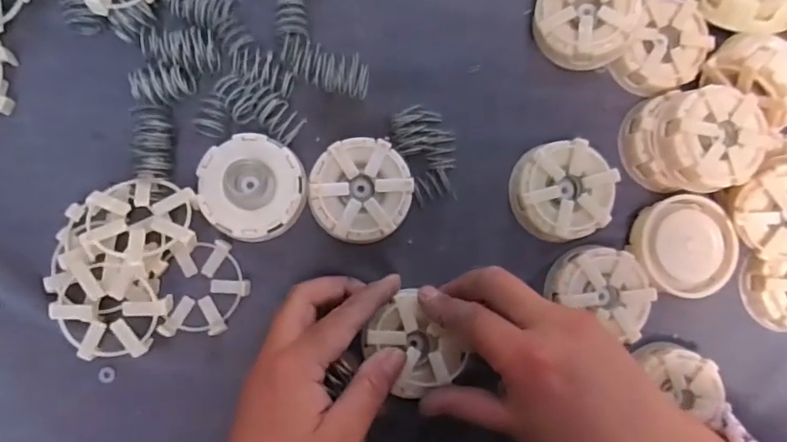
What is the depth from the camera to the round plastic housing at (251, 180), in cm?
33.4
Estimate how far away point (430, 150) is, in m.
0.340
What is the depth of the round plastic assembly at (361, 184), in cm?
34.0
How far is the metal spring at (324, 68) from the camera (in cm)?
34.6
